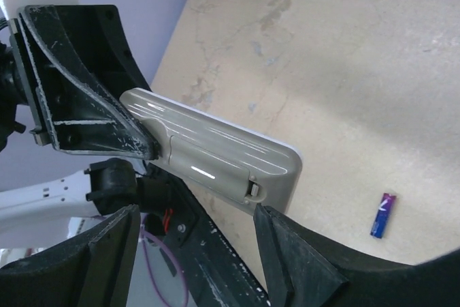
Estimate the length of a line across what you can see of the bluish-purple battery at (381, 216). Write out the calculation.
Real span ≈ 4.2 cm
Opposite edges: (374, 237), (390, 194)
Span in pixels = √((390 − 374)² + (237 − 194)²) = 46 px
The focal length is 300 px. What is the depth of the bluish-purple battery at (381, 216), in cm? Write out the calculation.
Distance = focal length × real span / span in pixels = 300 × 4.2 / 46 = 27.4 cm
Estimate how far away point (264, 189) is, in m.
0.157
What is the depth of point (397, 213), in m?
0.273
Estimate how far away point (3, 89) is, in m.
0.261
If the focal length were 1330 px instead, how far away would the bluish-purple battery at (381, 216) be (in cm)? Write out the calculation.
Distance = focal length × real span / span in pixels = 1330 × 4.2 / 46 = 121.4 cm
